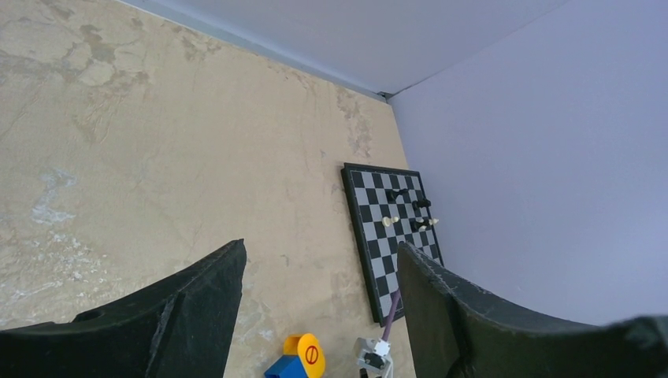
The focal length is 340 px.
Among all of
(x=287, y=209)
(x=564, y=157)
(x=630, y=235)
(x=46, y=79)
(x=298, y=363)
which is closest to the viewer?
(x=46, y=79)

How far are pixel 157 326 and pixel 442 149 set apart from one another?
88.3 cm

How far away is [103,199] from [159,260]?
8.8 cm

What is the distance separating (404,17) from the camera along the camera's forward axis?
651 millimetres

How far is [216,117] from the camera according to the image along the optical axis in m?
0.50

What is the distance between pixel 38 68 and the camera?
0.35m

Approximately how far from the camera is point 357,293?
0.62 meters

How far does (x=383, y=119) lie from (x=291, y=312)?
0.57m

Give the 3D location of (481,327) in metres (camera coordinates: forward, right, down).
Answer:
(0.063, 0.027, 0.026)

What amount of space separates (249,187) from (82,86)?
23.1 cm

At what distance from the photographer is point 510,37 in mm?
789

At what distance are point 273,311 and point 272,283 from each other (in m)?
0.04

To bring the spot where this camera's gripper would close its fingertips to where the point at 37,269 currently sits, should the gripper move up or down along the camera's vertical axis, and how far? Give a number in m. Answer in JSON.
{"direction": "down", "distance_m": 0.046}

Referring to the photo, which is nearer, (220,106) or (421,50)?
(220,106)

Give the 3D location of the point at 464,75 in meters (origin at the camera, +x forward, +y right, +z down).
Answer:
(0.858, 0.319, -0.297)

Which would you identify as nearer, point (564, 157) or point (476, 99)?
point (564, 157)

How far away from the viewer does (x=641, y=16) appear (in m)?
0.64

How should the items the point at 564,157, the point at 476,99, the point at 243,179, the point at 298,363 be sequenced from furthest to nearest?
the point at 476,99 > the point at 564,157 > the point at 243,179 > the point at 298,363

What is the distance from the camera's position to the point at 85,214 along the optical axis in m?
0.34

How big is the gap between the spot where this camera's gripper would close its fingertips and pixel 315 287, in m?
0.42

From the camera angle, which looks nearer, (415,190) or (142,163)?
(142,163)

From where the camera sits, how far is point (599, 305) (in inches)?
26.67

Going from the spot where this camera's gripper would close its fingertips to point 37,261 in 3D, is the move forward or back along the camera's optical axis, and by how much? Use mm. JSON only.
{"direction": "forward", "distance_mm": 158}

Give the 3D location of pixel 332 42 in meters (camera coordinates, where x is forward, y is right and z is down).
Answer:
(0.682, -0.015, -0.301)

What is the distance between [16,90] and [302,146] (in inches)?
15.20

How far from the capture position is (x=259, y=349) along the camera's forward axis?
17.46 inches

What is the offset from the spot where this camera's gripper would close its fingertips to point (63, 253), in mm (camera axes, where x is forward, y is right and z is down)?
(173, -257, 35)
